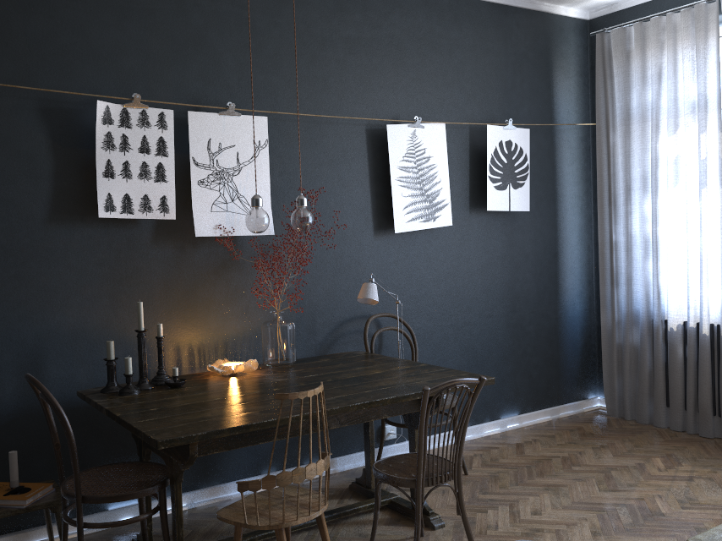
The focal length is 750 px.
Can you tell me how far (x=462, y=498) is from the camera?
3186 millimetres

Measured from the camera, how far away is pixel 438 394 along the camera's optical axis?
2970 mm

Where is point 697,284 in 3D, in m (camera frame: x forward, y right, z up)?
(4.94, 2.20, -0.09)

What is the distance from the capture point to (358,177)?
4.52 meters

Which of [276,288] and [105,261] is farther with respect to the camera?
[276,288]

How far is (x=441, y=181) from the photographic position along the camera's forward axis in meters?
4.78

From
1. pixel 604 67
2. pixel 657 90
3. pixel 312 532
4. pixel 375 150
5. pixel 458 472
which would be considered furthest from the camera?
pixel 604 67

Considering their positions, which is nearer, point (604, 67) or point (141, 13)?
point (141, 13)

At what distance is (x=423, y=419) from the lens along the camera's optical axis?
117 inches

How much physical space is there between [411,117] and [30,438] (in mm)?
2855

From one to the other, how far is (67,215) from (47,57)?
0.75 metres

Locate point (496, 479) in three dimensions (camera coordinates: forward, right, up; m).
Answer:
(4.23, 0.76, -1.17)

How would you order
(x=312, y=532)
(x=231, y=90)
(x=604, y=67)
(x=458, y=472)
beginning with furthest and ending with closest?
(x=604, y=67) → (x=231, y=90) → (x=312, y=532) → (x=458, y=472)

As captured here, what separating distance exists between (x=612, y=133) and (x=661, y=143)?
15.7 inches

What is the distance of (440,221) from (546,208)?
1.10 metres

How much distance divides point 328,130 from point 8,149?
176 cm

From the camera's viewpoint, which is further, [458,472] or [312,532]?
[312,532]

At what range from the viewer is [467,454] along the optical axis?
4719 millimetres

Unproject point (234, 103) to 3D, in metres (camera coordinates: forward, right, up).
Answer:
(4.06, -0.69, 0.91)

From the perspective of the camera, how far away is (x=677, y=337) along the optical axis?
504 cm

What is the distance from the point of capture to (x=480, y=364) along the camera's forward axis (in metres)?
5.13

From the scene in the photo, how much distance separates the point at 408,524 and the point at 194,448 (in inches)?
51.3

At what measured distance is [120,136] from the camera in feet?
11.9
